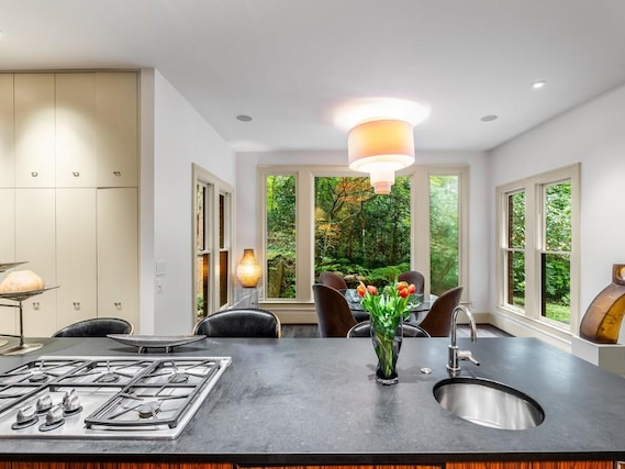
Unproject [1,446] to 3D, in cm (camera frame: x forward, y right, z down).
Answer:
(91, -83, 56)

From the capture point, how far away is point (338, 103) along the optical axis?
11.4 feet

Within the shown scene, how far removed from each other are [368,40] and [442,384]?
2231 mm

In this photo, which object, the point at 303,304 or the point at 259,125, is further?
the point at 303,304

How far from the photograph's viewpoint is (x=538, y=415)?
1.13 m

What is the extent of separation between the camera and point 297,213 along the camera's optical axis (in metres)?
5.59

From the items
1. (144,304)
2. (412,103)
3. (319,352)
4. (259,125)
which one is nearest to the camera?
(319,352)

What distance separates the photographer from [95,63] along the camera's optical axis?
2724mm

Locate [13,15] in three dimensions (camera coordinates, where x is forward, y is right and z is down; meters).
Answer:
(2.13, -1.86, -1.36)

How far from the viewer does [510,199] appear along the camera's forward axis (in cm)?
509

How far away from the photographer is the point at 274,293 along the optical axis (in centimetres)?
565

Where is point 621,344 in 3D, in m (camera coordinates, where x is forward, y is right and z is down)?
(3.06, 2.86, 1.02)

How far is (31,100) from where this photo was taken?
2.85m

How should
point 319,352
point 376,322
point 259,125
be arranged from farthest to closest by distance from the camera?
point 259,125, point 319,352, point 376,322

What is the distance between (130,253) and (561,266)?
4724 millimetres

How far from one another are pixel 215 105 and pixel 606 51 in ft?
11.2

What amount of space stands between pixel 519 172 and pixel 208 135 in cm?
421

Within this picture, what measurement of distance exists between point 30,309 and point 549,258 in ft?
18.3

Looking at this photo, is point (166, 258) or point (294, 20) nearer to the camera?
point (294, 20)

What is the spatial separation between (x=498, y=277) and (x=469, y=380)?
4502 millimetres

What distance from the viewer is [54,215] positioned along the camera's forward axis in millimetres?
2851

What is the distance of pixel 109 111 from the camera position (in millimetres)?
2825

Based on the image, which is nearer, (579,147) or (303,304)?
(579,147)
